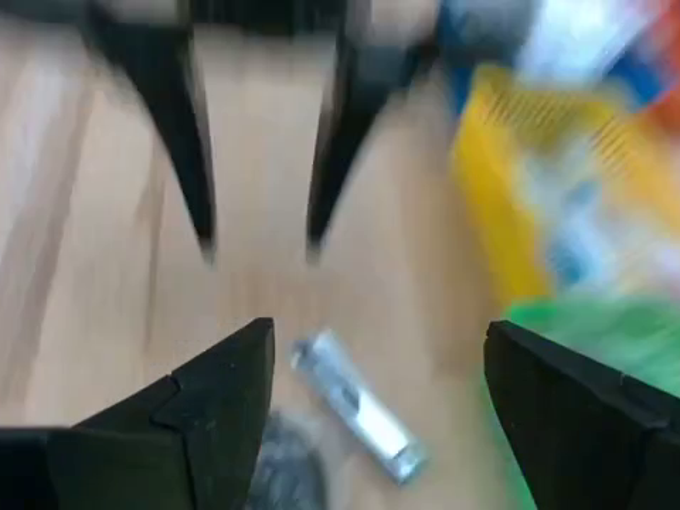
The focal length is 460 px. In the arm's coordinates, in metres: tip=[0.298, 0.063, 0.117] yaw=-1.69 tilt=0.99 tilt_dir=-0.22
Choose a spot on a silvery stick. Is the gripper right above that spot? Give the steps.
Silvery stick: at (357, 404)
Spot straight below the gripper: (313, 453)
Offset right in the picture ≈ 0.020 m
Offset up in the picture ≈ 0.021 m
Picture right, in the arm's axes = (cos(yaw), sin(yaw)) = (cos(-1.69), sin(-1.69)) = (-0.119, -0.993)
Picture up, in the arm's axes = (-sin(yaw), cos(yaw)) = (0.993, -0.119)
Move = offset right * picture right + offset up * picture up = 0.020 * (-0.119, -0.993) + 0.021 * (0.993, -0.119) = (0.018, -0.022) m
Target = tip + move = (0.298, 0.063) + (0.018, -0.022) = (0.316, 0.041) m
Distance to move = sqrt(0.018^2 + (-0.022)^2) = 0.028 m
Lined up (within 0.02 m)? 0.028 >= 0.02, so no
